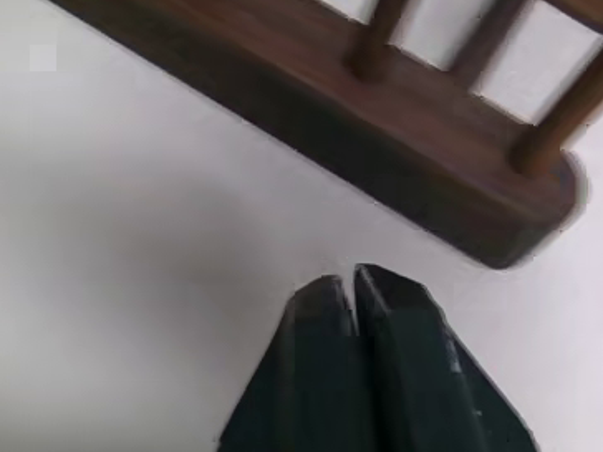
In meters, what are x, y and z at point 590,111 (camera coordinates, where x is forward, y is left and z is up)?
(0.125, -0.054, 0.021)

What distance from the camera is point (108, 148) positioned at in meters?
0.137

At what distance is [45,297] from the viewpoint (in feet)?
0.386

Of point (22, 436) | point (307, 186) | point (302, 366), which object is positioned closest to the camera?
point (302, 366)

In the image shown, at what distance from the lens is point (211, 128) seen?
5.71 inches

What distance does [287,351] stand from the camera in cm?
7.1

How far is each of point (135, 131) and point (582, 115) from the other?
9.0 cm

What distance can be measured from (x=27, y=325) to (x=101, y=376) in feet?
0.055

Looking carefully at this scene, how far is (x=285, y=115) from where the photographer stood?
0.482 feet

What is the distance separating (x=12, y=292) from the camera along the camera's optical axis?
11.7 centimetres

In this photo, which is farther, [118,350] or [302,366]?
[118,350]

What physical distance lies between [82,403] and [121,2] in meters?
0.090

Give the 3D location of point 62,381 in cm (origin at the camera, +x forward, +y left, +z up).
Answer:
(11.0, 4.1, -2.7)

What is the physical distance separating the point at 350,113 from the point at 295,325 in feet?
0.246

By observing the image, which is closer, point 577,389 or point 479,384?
point 479,384

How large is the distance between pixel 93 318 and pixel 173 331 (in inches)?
0.57

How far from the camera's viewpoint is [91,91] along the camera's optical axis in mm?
143

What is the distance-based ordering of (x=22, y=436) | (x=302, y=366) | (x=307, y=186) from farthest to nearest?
(x=307, y=186) → (x=22, y=436) → (x=302, y=366)

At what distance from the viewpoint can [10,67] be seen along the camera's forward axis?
142 mm

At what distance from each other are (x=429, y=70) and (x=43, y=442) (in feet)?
0.365

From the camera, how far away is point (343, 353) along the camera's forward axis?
71 millimetres

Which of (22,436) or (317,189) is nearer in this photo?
(22,436)

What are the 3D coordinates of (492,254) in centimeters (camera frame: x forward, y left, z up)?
(14.3, -4.1, -0.6)
